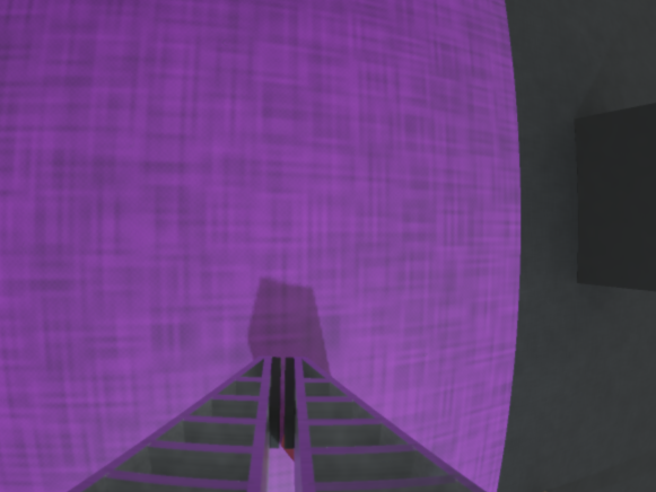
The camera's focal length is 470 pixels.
- depth of pixel (423, 290): 26.1 centimeters.
- measured depth of pixel (230, 12): 21.0 centimeters.
- straight-line distance pixel (230, 12) to pixel (330, 292): 14.9 centimeters.
- depth at pixel (180, 314): 20.6 centimeters.
